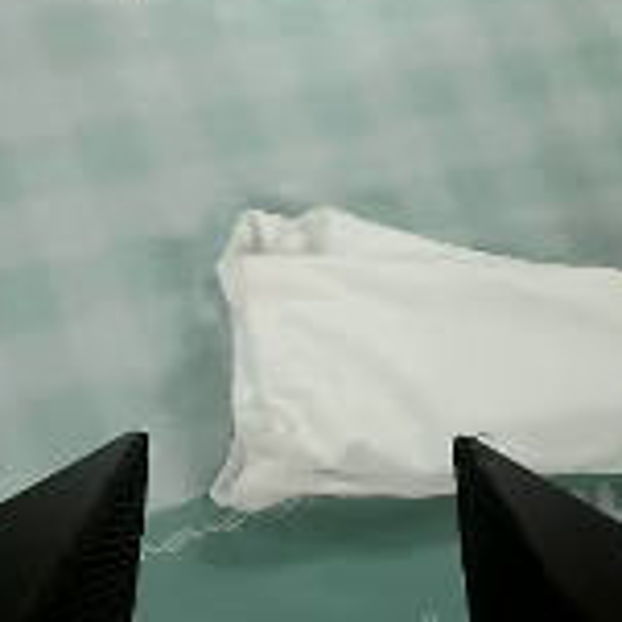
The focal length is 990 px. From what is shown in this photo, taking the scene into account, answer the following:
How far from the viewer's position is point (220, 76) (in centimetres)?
63.2

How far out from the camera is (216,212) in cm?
60.3

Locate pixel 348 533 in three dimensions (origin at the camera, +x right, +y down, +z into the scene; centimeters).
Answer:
(2.1, 12.8, 56.8)

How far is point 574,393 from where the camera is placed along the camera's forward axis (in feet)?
2.07

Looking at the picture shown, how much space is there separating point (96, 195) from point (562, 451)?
1.067 ft

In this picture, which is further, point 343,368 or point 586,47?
point 586,47

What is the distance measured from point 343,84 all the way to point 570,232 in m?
0.19

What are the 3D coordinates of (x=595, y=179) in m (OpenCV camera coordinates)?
(0.204, -0.095, 0.709)

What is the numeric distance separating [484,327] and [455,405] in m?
0.06

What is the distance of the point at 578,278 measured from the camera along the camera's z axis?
26.58 inches

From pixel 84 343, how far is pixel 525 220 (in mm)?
311

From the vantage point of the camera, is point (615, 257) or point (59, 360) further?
point (615, 257)

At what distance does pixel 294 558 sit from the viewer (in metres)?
0.55

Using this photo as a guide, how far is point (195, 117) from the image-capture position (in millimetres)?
617

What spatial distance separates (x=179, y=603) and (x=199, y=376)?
0.411 ft

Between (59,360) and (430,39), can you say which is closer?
(59,360)

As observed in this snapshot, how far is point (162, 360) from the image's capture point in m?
0.56

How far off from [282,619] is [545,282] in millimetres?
286

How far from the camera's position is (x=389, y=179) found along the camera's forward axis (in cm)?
65.1

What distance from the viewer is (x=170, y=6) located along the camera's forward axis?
0.64 m

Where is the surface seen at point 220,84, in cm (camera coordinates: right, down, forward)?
(-5.8, -14.4, 63.0)
